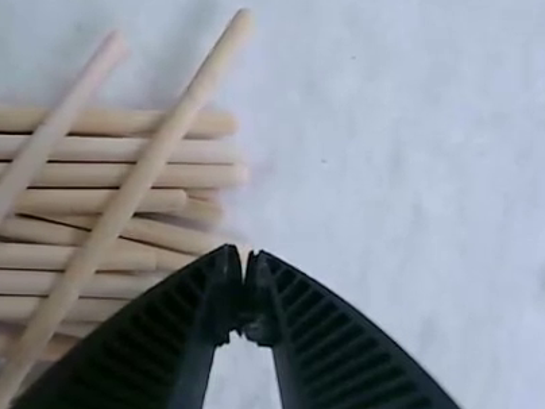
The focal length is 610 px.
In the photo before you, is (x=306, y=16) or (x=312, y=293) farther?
(x=306, y=16)

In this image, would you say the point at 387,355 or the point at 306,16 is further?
the point at 306,16

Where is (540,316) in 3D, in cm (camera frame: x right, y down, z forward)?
(7.8, 3.3, 18.1)

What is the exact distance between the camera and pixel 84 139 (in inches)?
6.07

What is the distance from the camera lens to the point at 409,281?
0.575 feet

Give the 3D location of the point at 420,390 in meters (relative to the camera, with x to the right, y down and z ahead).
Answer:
(0.022, 0.028, 0.093)

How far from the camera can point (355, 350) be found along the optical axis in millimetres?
102

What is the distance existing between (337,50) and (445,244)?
0.064 metres

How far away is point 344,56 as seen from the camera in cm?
17.3

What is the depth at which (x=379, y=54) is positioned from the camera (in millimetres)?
175

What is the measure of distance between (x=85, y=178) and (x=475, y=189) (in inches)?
4.29

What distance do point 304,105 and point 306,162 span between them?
1.6 cm

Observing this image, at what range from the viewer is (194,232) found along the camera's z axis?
161 millimetres

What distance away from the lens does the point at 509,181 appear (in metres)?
0.180

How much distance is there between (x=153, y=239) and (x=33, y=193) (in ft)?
0.104

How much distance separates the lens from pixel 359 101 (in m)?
0.174

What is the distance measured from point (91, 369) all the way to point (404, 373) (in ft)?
0.162

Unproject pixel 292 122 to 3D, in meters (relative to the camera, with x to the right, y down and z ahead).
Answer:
(0.005, -0.023, 0.170)

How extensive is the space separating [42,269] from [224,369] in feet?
0.178

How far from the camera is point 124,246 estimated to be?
0.156 meters
